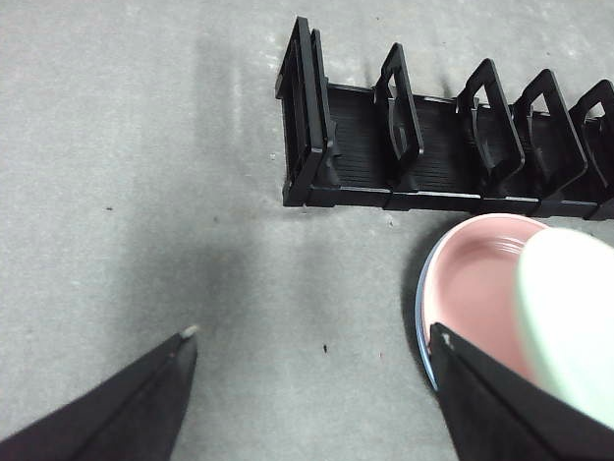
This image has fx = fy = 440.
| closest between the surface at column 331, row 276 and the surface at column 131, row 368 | the surface at column 131, row 368 |
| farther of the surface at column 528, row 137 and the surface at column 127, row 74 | the surface at column 528, row 137 |
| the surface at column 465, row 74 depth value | 0.476 meters |
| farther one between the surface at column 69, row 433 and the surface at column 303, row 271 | the surface at column 303, row 271 |
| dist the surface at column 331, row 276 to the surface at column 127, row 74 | 0.230 meters |
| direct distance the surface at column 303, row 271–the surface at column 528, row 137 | 0.264 meters |
